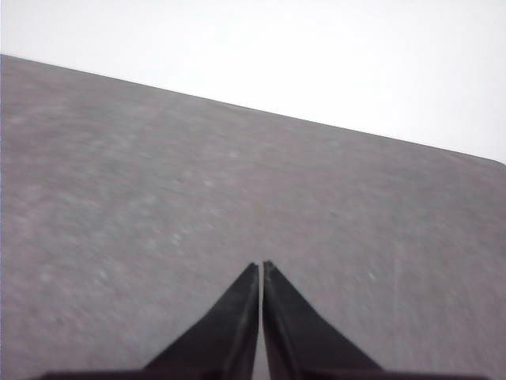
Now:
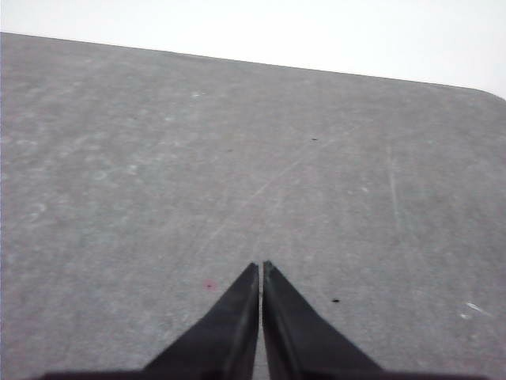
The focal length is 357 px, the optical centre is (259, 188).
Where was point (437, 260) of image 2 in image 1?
[422, 358]
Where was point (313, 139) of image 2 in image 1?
[332, 214]
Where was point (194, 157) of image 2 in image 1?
[228, 227]
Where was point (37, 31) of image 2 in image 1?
[99, 70]
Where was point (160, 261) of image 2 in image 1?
hidden
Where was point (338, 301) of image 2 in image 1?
out of view
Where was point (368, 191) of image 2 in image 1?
[373, 278]
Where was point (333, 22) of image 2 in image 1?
[365, 90]
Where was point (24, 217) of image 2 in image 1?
[94, 282]
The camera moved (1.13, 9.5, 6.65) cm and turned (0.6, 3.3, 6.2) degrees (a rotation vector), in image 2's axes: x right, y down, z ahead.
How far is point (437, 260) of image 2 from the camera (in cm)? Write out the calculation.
In image 1: (422, 358)
Lens distortion: small
With the camera's turn undone = (422, 358) rotated by (-0.6, -3.3, -6.2) degrees = (416, 341)
Shift in y = 341 - 260 = 81 px
Pixels from centre = 341 - 188 = 153 px
Depth = (focal length * move down - pixels from centre * move ahead) / shift = (357 * 9.5 - 153 * 6.65) / 81 = (3391.5 - 1017.45) / 81 = 2374.05 / 81 = 29.3 cm
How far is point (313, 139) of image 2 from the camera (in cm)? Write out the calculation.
In image 1: (332, 214)
Lens distortion: small
With the camera's turn undone = (332, 214) rotated by (-0.6, -3.3, -6.2) degrees = (313, 211)
Shift in y = 211 - 139 = 72 px
Pixels from centre = 211 - 188 = 23 px
Depth = (focal length * move down - pixels from centre * move ahead) / shift = (357 * 9.5 - 23 * 6.65) / 72 = (3391.5 - 152.95) / 72 = 3238.55 / 72 = 45.0 cm
